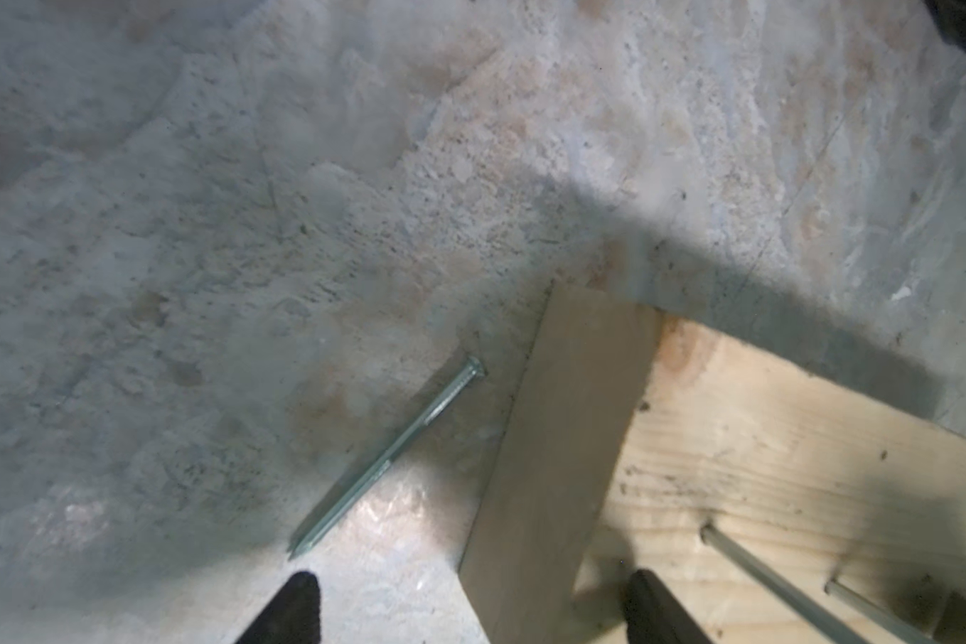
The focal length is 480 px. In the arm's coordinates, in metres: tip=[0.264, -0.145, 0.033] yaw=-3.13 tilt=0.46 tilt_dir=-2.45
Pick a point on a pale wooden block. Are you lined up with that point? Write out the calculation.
Pale wooden block: at (670, 428)
Where the gripper would land: (432, 513)
Gap right in the picture: about 0.035 m
Gap up in the picture: about 0.032 m
Picture right, in the arm's axes = (cos(yaw), sin(yaw)) = (cos(-3.13), sin(-3.13)) = (-1.000, -0.012)
Picture up, in the arm's axes = (-sin(yaw), cos(yaw)) = (0.012, -1.000)
Move = gap right * picture right + gap up * picture up = 0.035 * (-1.000, -0.012) + 0.032 * (0.012, -1.000) = (-0.035, -0.032) m
New position = tip + move = (0.264, -0.145) + (-0.035, -0.032) = (0.229, -0.177) m
Length of the move = sqrt((-0.035)^2 + (-0.032)^2) = 0.047 m
Lined up (within 0.02 m)? 0.047 >= 0.02, so no
